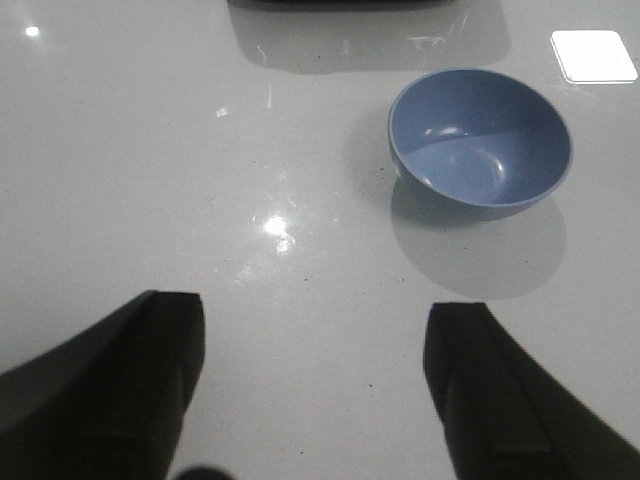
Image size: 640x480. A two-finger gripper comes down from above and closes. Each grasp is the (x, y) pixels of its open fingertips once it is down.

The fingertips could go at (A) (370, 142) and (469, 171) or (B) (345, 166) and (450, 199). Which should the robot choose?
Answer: A

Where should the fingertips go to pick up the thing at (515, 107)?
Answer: [[454, 249], [465, 196]]

